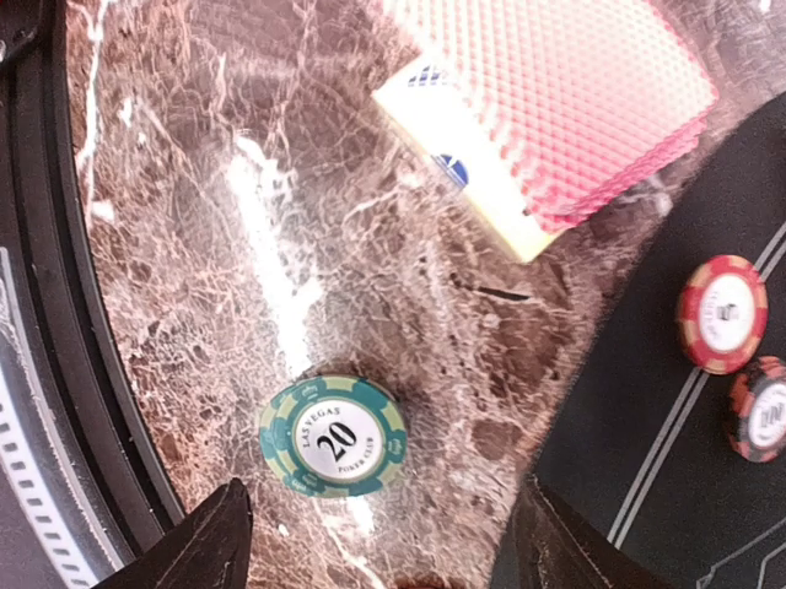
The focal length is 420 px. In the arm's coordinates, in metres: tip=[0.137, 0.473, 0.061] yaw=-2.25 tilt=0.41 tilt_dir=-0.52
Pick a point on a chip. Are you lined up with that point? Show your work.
Chip: at (721, 309)
Spot straight below the gripper: (388, 470)
Offset right in the image ≈ 0.112 m
Offset up in the image ≈ 0.046 m
Image right, in the arm's axes = (cos(yaw), sin(yaw)) = (cos(-2.25), sin(-2.25)) = (-0.628, -0.778)
Image up, in the arm's axes = (-sin(yaw), cos(yaw)) = (0.778, -0.628)
Move = offset right · image right + offset up · image up = 0.112 · (-0.628, -0.778) + 0.046 · (0.778, -0.628) = (-0.035, -0.116) m
Target = tip + move = (0.137, 0.473) + (-0.035, -0.116) = (0.102, 0.357) m
Distance to move = √((-0.035)² + (-0.116)²) = 0.121 m
Lined up (within 0.02 m)? 0.121 ≥ 0.02, so no
